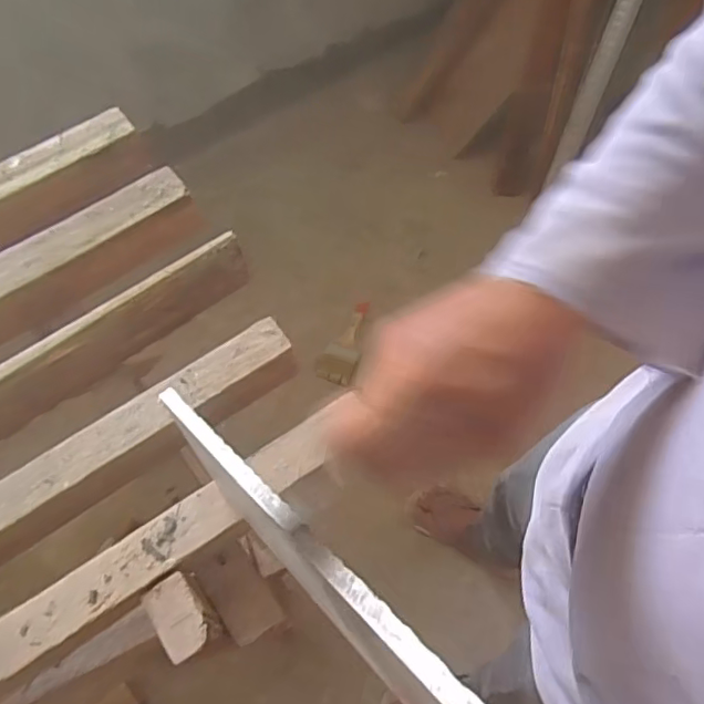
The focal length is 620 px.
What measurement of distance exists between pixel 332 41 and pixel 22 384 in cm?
132.2

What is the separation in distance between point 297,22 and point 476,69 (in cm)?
43.4

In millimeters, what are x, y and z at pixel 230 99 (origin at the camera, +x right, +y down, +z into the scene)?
(-290, -605, 1482)

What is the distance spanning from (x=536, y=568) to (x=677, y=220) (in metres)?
0.234

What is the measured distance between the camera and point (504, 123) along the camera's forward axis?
1.442m

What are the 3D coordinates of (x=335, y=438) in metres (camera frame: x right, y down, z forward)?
(-0.007, 0.038, 0.270)

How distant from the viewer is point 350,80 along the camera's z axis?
1576mm

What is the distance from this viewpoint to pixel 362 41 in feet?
5.139

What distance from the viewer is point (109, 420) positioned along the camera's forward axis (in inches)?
17.83

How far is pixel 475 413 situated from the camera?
0.266 metres

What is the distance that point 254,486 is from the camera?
0.306m

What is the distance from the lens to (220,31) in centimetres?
130.9

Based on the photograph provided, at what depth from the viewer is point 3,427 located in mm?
474

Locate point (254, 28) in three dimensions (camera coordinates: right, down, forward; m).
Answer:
(-0.214, -0.707, 1.352)

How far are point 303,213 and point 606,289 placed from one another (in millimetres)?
1230

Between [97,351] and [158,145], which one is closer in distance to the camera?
[97,351]

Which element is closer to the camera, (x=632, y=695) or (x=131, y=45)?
(x=632, y=695)

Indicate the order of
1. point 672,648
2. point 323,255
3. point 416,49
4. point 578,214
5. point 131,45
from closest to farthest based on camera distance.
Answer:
point 672,648
point 578,214
point 131,45
point 323,255
point 416,49

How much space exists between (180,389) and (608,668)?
0.326 meters

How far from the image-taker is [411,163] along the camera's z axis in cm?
154.7

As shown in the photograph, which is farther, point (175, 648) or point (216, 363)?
point (216, 363)

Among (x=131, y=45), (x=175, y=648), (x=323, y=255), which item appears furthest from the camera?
(x=323, y=255)

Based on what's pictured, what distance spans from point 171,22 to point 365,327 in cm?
73.5
